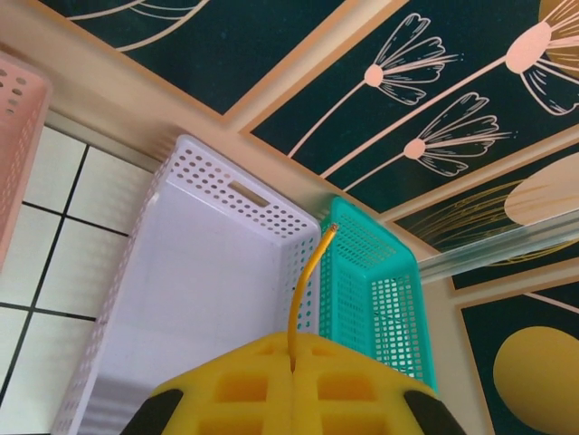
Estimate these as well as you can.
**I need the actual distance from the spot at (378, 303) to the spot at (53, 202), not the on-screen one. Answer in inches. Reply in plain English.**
The actual distance between the spot at (378, 303) and the spot at (53, 202) is close to 22.4 in.

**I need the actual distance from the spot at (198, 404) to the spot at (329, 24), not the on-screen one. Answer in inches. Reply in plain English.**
The actual distance between the spot at (198, 404) and the spot at (329, 24) is close to 14.5 in.

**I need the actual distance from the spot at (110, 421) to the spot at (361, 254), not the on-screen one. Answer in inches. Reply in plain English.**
The actual distance between the spot at (110, 421) and the spot at (361, 254) is close to 19.3 in.

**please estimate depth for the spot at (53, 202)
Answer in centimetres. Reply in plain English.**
Measured from the camera, the spot at (53, 202) is 37.4 cm away.

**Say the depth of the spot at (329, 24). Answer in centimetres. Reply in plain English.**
The spot at (329, 24) has a depth from the camera of 34.8 cm.

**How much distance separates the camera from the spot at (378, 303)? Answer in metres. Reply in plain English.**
From the viewpoint of this photo, the spot at (378, 303) is 0.704 m away.

